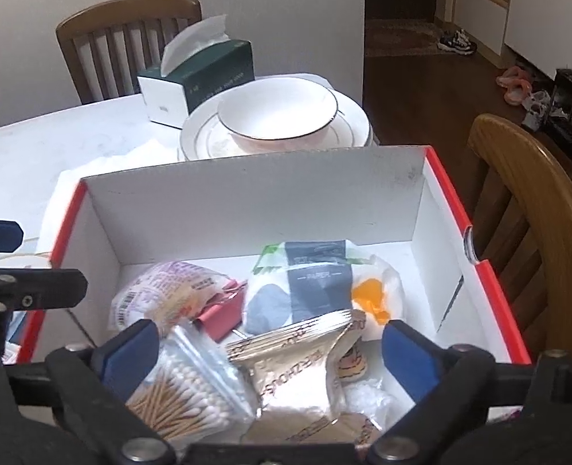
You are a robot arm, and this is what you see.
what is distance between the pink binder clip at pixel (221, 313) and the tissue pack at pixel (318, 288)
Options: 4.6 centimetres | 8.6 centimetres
8.6 centimetres
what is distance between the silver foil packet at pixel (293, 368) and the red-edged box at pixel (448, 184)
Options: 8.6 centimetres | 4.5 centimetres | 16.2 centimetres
16.2 centimetres
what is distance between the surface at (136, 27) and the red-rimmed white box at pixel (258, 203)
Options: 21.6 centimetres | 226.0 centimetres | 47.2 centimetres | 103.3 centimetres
103.3 centimetres
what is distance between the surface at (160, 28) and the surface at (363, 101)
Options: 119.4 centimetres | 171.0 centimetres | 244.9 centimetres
119.4 centimetres
